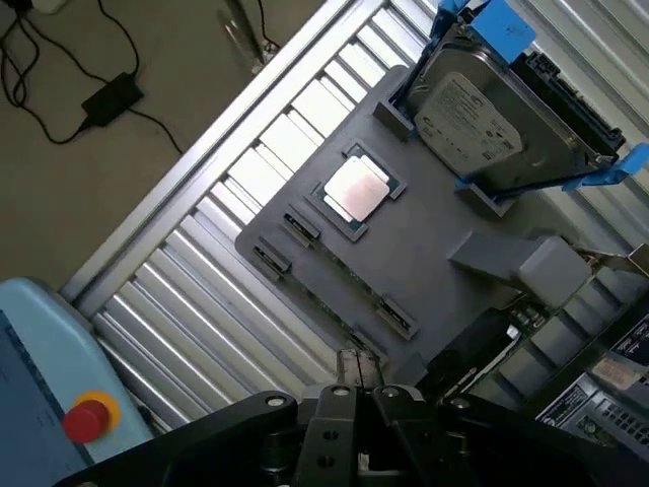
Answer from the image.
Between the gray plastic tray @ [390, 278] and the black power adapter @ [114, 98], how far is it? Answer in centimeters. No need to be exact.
about 117 cm
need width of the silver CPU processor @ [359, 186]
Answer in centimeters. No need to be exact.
about 4 cm
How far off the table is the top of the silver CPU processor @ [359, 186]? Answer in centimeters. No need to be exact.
about 2 cm
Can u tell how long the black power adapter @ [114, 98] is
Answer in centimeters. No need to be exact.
about 19 cm
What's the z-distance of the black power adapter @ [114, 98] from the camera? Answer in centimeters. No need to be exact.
about 117 cm
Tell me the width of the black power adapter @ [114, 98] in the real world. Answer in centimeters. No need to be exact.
about 10 cm
